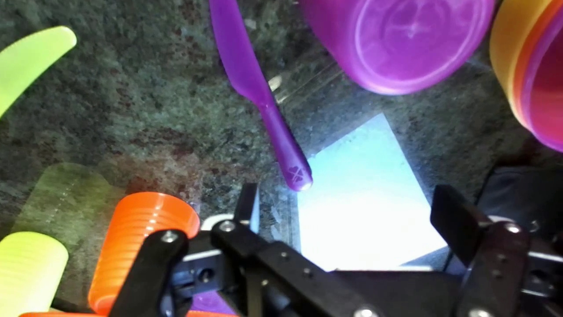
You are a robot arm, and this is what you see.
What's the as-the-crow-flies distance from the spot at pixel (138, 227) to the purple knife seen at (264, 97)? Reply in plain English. A straight line from the spot at pixel (138, 227) to the purple knife seen at (264, 97) would be 5.8 in long.
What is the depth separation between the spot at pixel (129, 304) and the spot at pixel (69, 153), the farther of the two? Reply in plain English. The extra depth of the spot at pixel (69, 153) over the spot at pixel (129, 304) is 6.7 in.
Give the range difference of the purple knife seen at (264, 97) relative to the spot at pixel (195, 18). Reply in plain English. The offset in depth of the purple knife seen at (264, 97) relative to the spot at pixel (195, 18) is 1.2 in.
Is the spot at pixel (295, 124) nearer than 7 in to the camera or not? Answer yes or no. no
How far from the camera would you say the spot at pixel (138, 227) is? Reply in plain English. The spot at pixel (138, 227) sits 10.1 in from the camera.
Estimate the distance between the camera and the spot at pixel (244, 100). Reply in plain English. The estimated depth of the spot at pixel (244, 100) from the camera is 8.9 in.
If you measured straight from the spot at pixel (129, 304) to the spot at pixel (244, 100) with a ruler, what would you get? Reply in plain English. The 3D distance between the spot at pixel (129, 304) and the spot at pixel (244, 100) comes to 6.5 in.
